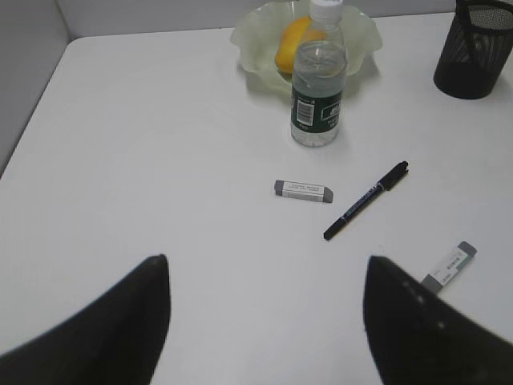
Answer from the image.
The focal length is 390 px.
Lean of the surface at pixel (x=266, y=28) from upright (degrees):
31
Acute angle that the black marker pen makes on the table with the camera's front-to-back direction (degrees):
51
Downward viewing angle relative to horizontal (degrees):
51
